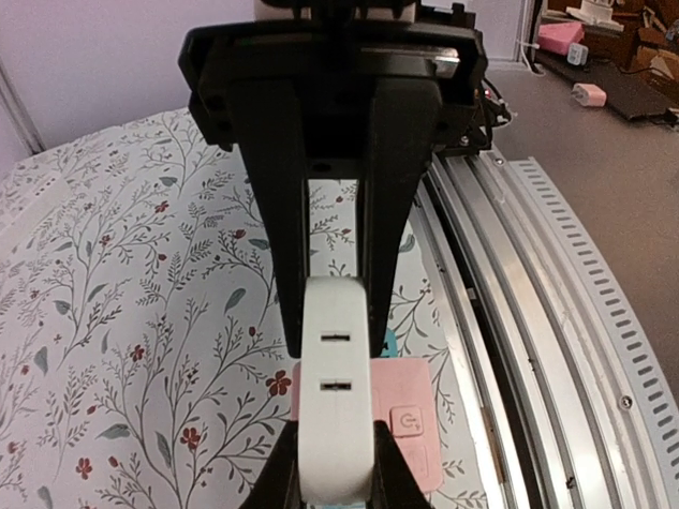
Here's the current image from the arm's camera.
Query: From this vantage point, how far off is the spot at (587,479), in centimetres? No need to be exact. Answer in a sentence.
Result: Along the camera's viewing axis, the spot at (587,479) is 17 centimetres out.
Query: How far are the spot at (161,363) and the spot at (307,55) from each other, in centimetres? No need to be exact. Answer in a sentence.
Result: Measured in 3D, the distance from the spot at (161,363) to the spot at (307,55) is 25 centimetres.
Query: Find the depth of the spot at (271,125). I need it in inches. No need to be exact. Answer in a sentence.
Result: Seen from the camera, the spot at (271,125) lies at a depth of 4 inches.
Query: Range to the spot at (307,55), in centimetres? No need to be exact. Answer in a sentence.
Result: The spot at (307,55) lies at roughly 9 centimetres from the camera.
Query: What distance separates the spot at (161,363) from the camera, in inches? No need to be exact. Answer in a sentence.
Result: Looking through the camera, the spot at (161,363) is about 10 inches away.
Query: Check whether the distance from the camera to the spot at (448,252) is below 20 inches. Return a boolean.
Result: True
